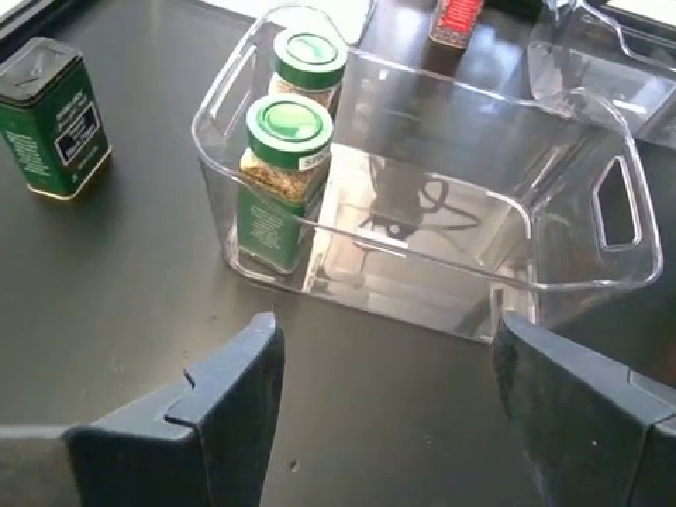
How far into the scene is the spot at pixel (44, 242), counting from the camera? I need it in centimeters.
around 29.7 cm
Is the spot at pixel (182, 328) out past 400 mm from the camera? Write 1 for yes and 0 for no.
0
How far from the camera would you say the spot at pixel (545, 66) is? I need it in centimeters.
around 46.8 cm
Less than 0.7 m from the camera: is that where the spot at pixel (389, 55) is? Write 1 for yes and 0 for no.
1
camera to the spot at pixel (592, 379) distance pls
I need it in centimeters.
around 7.0 cm
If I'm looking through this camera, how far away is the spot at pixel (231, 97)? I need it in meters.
around 0.268 m
